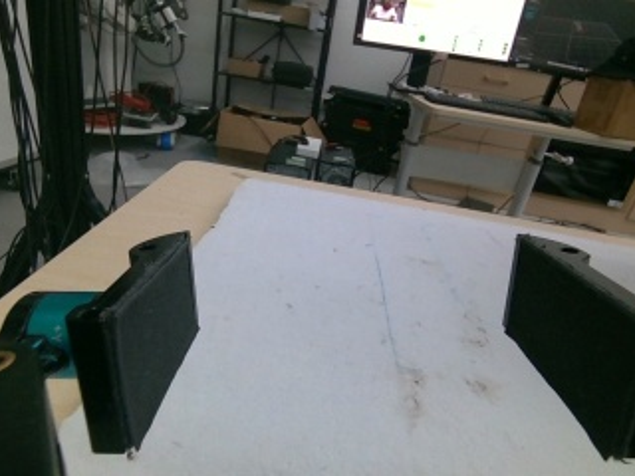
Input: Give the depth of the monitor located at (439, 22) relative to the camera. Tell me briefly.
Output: The monitor located at (439, 22) sits about 1.67 meters away.
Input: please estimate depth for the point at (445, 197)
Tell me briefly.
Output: 2.65 meters from the camera.
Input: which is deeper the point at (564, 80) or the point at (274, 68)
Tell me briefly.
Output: The point at (274, 68) is further away.
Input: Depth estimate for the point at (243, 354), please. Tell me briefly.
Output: Roughly 0.22 meters.
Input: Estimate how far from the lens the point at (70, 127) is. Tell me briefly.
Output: 1.11 meters.
